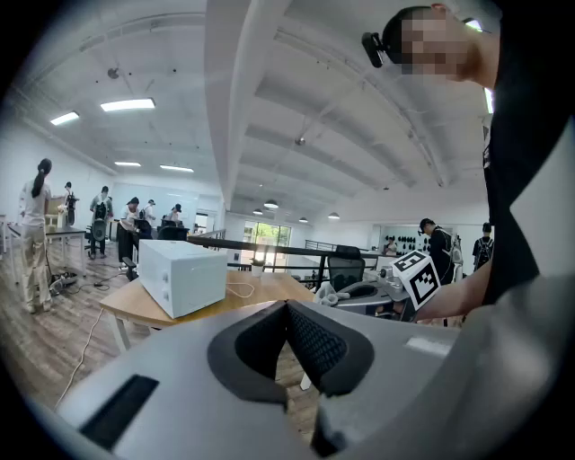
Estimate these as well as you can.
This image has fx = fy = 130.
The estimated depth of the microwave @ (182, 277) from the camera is 17 inches.
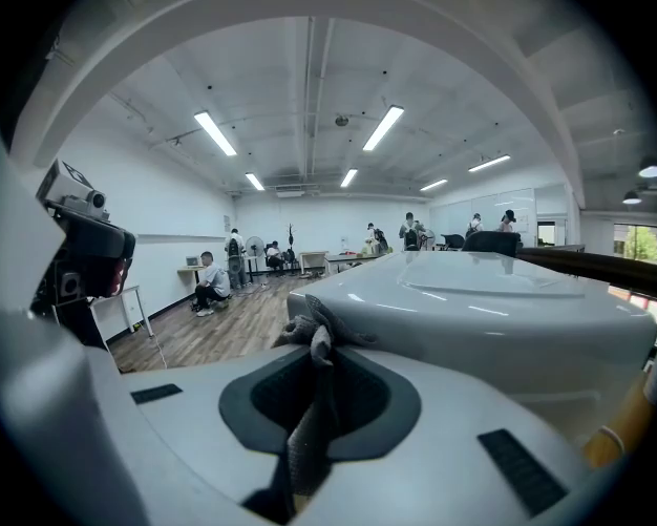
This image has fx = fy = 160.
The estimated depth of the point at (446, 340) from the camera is 3 inches.
